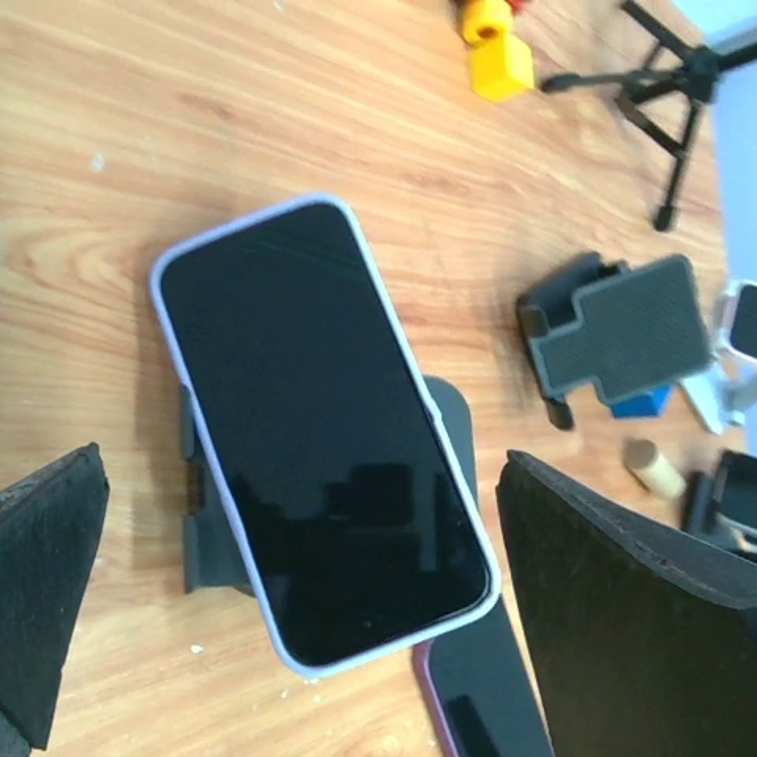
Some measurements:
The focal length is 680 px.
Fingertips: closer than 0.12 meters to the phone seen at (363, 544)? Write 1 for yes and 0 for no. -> 1
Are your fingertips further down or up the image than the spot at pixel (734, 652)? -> up
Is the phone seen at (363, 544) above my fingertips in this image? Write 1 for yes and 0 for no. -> 0
